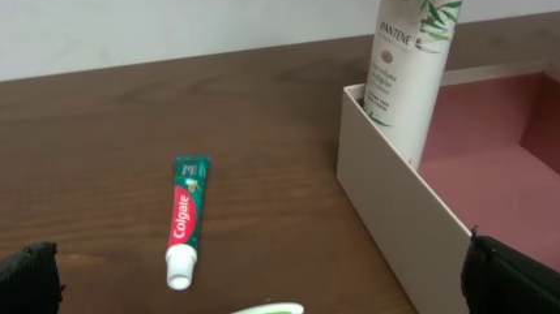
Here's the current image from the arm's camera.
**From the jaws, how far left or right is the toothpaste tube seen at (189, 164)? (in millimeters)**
Left by 58mm

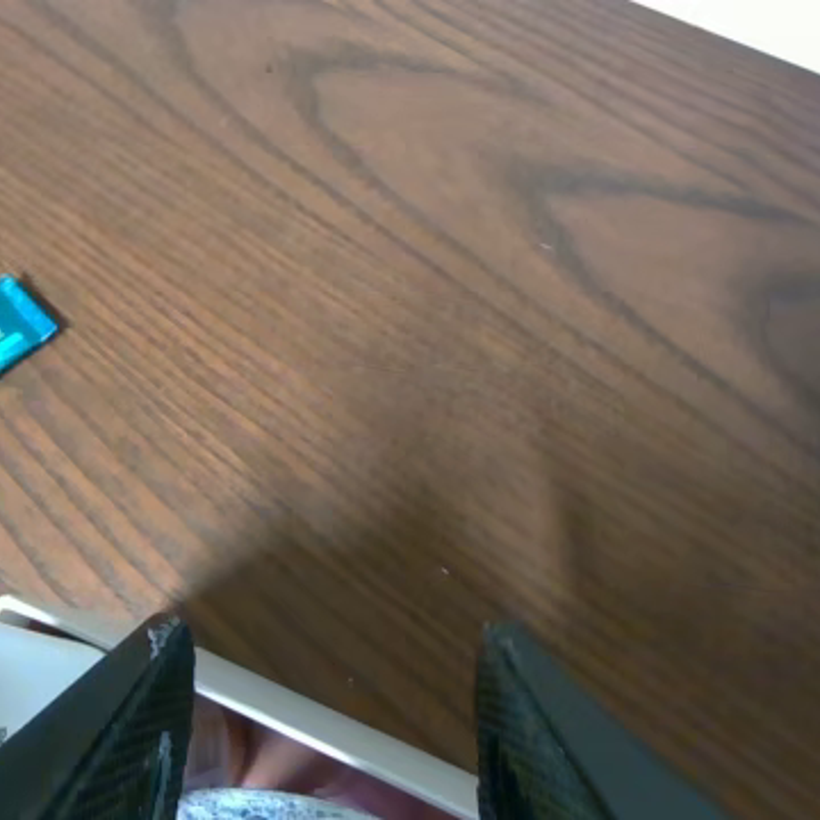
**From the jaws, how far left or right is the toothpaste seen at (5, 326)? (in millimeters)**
Left by 123mm

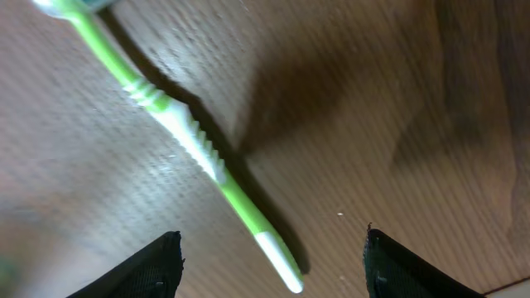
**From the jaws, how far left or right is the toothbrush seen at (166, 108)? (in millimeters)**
Left by 39mm

